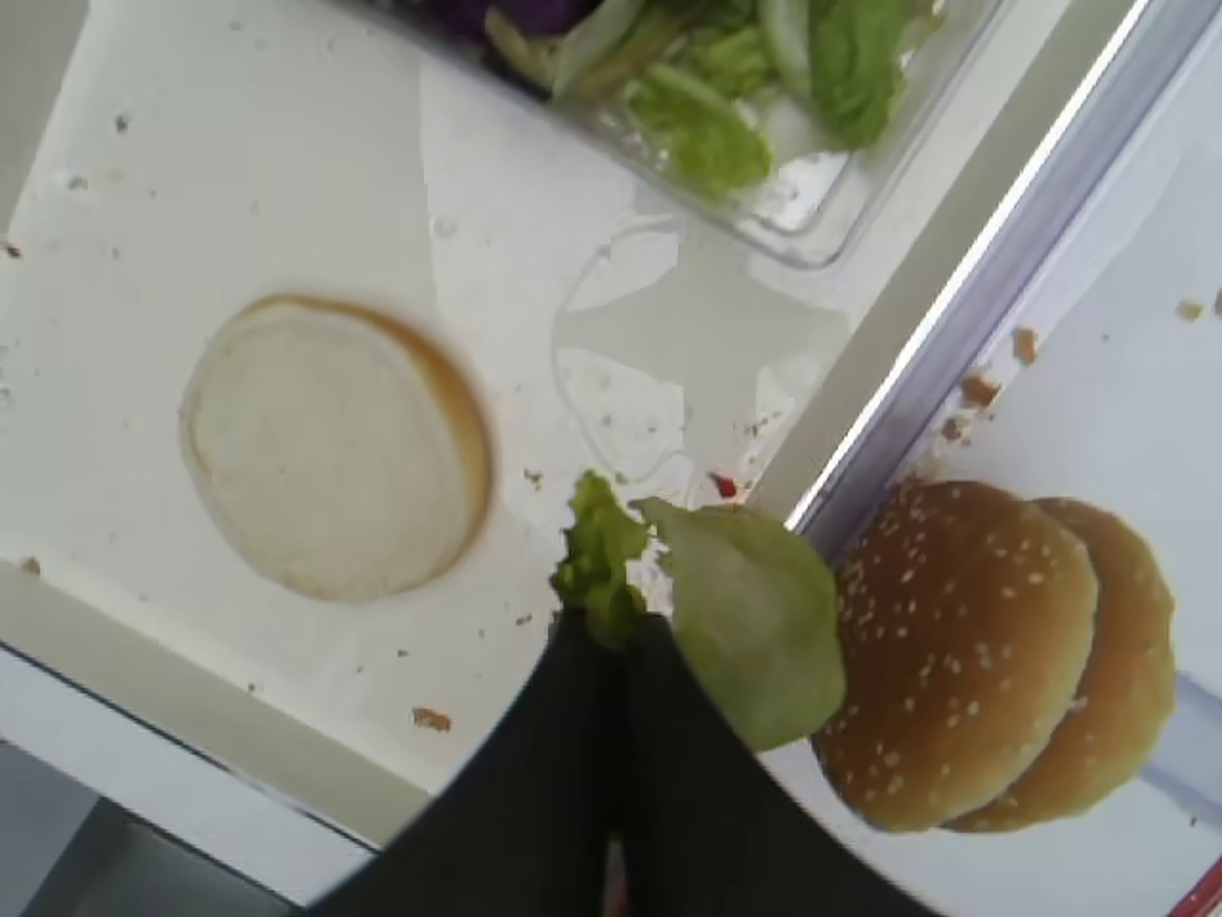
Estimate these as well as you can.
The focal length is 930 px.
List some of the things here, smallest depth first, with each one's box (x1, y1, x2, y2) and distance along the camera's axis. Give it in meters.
- sesame burger bun: [947, 501, 1174, 831]; 0.196 m
- sesame burger bun: [815, 481, 1098, 831]; 0.198 m
- clear plastic container: [357, 0, 1002, 269]; 0.257 m
- white tray: [0, 0, 1067, 841]; 0.273 m
- sesame burger bun: [179, 296, 493, 604]; 0.275 m

